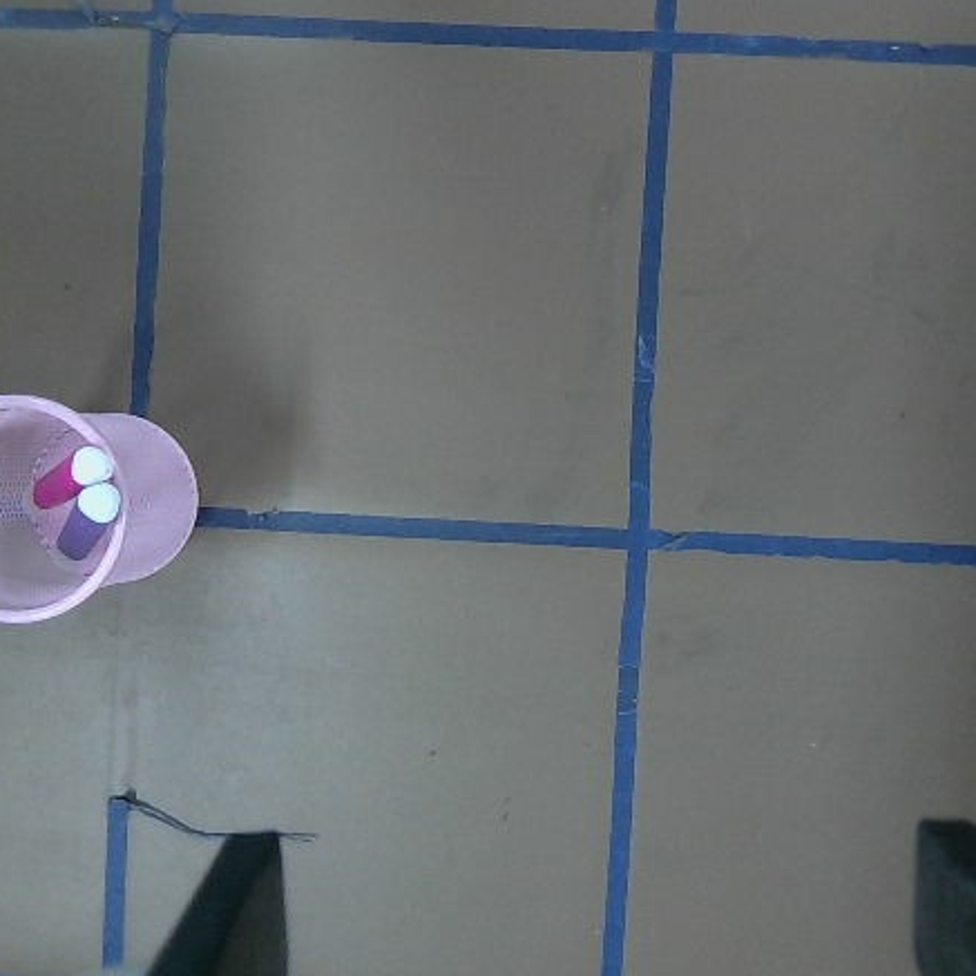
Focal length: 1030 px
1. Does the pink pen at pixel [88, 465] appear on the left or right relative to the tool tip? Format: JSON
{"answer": "left"}
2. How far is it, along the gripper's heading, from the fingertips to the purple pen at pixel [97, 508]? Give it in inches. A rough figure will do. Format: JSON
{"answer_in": 9}
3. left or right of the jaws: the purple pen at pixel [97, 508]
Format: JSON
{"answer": "left"}
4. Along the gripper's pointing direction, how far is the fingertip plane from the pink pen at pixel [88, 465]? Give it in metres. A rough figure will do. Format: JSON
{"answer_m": 0.24}
